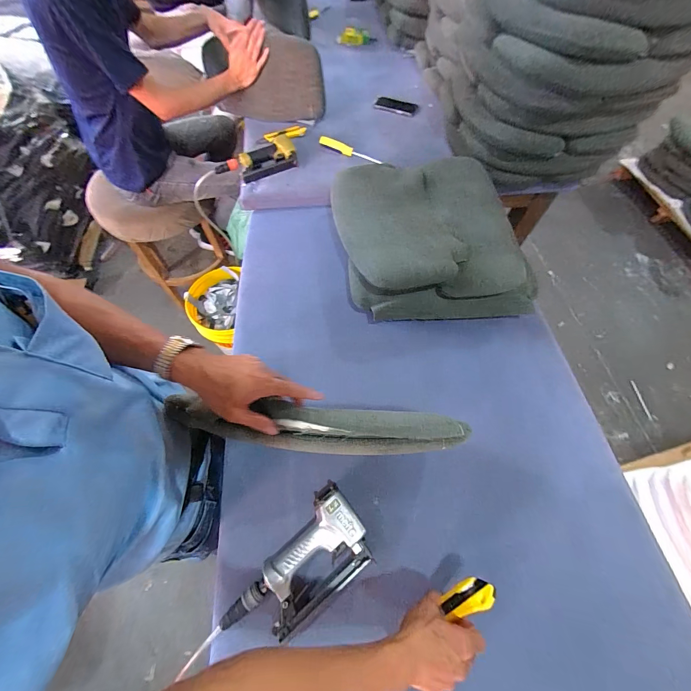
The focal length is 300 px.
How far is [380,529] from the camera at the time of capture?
532 millimetres

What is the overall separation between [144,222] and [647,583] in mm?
1751

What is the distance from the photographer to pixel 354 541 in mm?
498

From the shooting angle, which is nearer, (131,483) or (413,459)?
(131,483)

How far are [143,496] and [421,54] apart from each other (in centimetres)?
178.0

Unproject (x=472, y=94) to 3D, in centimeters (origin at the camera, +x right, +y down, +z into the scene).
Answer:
(36.6, -72.4, 87.6)

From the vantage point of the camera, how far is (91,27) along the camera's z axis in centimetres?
76.5

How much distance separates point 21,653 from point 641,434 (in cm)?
190.6

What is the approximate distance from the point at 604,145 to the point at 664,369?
1.356m

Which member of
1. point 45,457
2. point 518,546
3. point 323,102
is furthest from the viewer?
point 323,102

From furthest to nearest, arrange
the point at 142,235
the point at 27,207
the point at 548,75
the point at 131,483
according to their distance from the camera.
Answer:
the point at 27,207, the point at 142,235, the point at 548,75, the point at 131,483

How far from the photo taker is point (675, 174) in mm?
1841

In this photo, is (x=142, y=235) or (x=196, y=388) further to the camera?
(x=142, y=235)

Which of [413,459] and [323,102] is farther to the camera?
[323,102]

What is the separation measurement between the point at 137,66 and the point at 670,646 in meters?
1.756

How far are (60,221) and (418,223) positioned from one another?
2.015 meters

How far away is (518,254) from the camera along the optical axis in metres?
0.684

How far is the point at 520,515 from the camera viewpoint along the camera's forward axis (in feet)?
1.838

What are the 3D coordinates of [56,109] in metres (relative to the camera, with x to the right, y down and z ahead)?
(-1.574, -1.285, 1.649)

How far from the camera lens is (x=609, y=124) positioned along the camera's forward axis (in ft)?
2.526

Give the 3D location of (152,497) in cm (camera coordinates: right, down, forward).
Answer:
(-22.5, 17.7, 35.4)

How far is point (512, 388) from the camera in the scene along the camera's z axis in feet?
2.278

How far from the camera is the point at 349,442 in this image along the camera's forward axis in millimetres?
417
